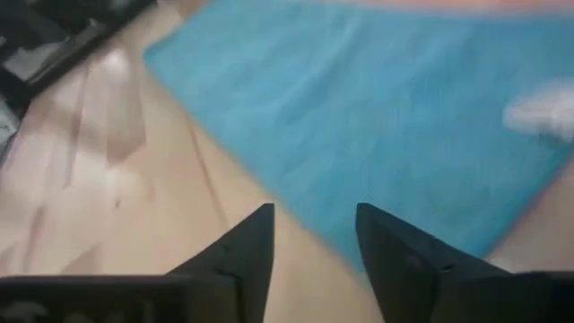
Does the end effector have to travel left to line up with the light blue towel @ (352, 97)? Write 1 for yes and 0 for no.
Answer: 0
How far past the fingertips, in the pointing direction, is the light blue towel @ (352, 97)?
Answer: 8.3 centimeters ahead.
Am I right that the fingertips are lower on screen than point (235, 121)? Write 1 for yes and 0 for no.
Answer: 1.
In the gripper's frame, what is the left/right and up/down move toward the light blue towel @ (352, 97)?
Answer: The gripper should go 2.7 centimeters to the right and 3.1 centimeters up.
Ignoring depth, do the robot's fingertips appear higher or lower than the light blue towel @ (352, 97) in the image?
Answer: In the image, the robot's fingertips appear lower than the light blue towel @ (352, 97).
